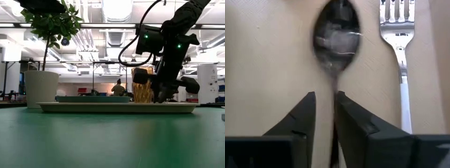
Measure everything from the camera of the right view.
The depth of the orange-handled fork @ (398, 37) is 128 mm.
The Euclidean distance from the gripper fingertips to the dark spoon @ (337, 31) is 53 mm.
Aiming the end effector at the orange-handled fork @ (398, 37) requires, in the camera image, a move up.
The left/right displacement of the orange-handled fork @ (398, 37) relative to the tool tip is 53 mm to the right.
